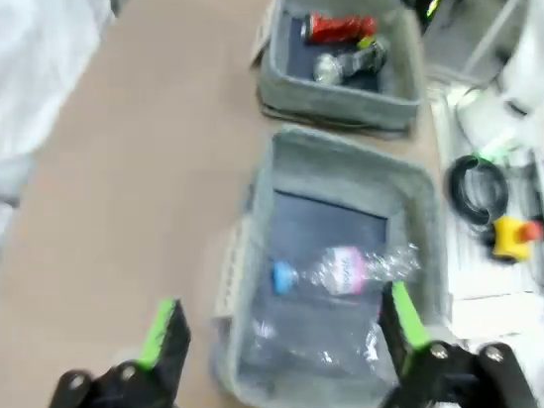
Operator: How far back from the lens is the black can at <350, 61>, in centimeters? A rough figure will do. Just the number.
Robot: 54
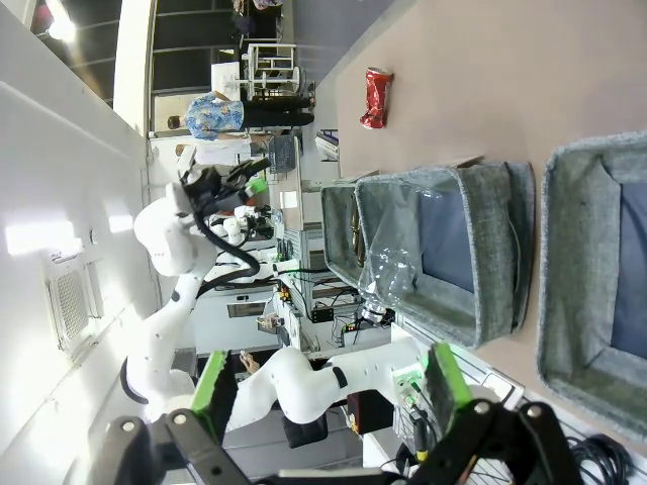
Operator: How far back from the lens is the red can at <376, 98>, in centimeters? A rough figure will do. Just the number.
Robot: 68
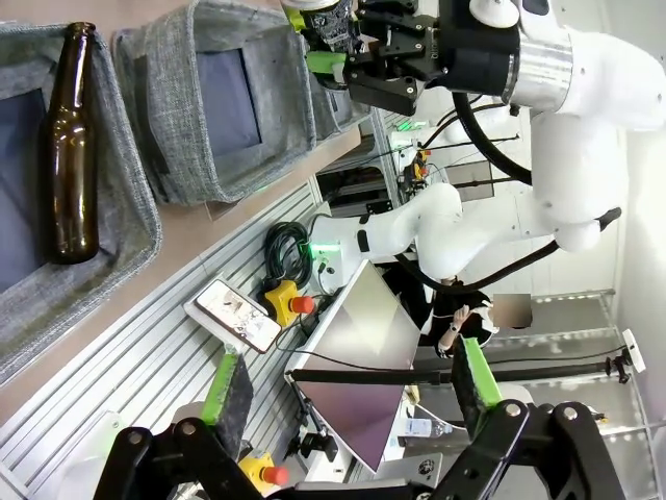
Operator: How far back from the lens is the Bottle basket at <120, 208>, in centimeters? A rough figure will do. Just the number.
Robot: 31
